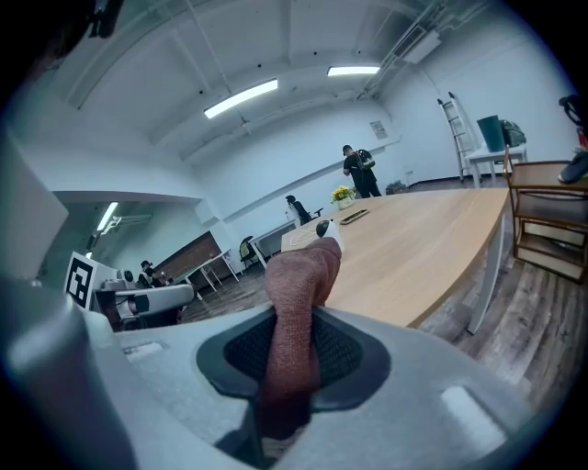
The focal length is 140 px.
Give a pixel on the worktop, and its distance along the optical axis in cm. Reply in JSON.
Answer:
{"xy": [413, 248], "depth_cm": 25.0}

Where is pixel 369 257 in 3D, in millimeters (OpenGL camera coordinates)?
(183, -52, -315)

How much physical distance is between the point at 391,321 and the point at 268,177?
3.322m

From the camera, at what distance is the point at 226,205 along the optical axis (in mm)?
3061

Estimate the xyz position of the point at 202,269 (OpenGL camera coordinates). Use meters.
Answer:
(-2.344, -0.843, -3.091)

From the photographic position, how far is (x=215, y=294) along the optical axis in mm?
2783

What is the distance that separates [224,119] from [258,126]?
81.8cm

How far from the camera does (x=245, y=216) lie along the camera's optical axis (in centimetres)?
320.5

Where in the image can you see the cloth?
[303,275]

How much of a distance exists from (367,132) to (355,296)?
437.8 cm

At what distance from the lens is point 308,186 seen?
10.497ft

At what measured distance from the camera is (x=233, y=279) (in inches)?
125.52

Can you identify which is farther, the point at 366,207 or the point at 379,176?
the point at 379,176

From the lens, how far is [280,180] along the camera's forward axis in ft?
10.053

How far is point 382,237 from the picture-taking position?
369 millimetres

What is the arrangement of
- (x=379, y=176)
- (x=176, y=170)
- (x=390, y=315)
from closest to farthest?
1. (x=390, y=315)
2. (x=176, y=170)
3. (x=379, y=176)

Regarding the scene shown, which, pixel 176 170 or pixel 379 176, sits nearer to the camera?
pixel 176 170

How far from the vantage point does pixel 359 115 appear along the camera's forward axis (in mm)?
2853

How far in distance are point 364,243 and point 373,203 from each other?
1.784ft
